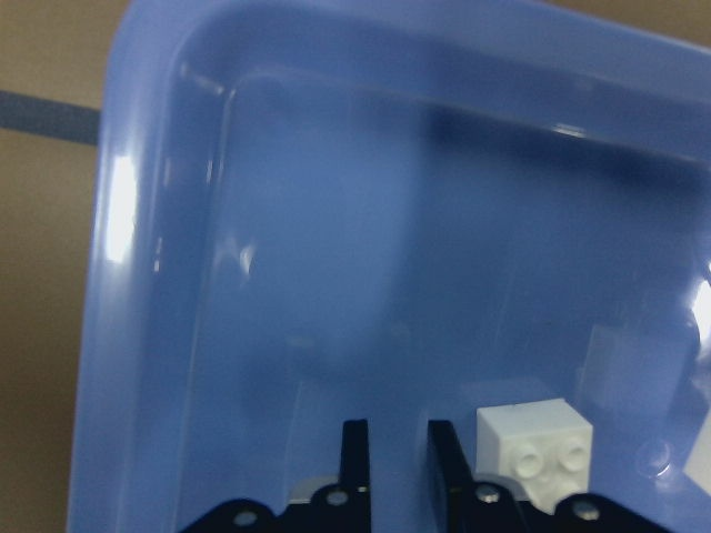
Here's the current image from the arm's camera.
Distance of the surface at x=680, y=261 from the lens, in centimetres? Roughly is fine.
18 cm.
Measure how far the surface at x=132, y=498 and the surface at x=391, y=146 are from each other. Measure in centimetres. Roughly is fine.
13 cm.
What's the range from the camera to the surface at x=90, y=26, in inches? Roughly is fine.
5 in.
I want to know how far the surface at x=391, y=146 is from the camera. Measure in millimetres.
156 mm.
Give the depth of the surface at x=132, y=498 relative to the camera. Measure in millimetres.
146 mm.
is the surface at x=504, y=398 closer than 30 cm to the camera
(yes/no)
Yes.
